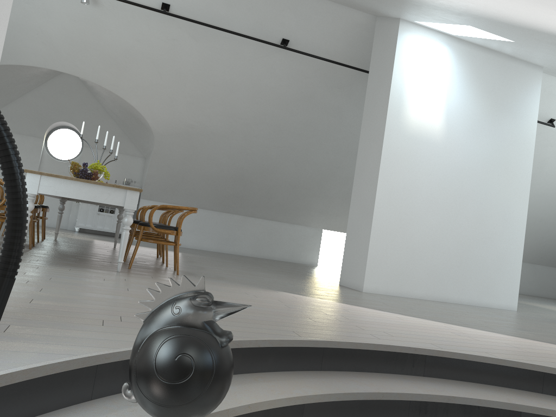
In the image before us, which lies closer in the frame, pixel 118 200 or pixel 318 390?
pixel 318 390

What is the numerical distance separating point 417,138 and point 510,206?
190 cm

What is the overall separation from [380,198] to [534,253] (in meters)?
9.22

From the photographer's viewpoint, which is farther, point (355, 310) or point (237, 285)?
point (237, 285)

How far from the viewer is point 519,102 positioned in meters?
7.42

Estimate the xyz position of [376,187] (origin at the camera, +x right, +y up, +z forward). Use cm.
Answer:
(134, 9, 657)

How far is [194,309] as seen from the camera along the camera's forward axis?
1.51 metres

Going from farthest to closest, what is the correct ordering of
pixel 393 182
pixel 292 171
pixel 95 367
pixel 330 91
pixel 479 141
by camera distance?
1. pixel 292 171
2. pixel 330 91
3. pixel 479 141
4. pixel 393 182
5. pixel 95 367

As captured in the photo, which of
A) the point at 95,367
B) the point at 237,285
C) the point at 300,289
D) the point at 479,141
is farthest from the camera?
the point at 479,141

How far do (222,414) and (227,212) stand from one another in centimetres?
912

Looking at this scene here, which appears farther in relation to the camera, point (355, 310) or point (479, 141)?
point (479, 141)

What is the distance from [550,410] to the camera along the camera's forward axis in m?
2.72

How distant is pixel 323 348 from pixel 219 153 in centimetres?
708

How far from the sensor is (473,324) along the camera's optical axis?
4.72 m

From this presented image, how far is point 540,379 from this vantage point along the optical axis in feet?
10.1

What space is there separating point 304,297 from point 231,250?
254 inches

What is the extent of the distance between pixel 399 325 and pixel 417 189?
128 inches

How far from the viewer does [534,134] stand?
7.49 m

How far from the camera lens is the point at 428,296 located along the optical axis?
22.2 ft

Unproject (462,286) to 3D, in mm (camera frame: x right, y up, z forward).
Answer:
(2672, -1335, 6956)

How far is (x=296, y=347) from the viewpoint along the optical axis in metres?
2.70

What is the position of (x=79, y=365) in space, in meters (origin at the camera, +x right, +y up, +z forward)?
(-0.73, -0.63, 1.78)

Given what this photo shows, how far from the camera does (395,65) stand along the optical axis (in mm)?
6697
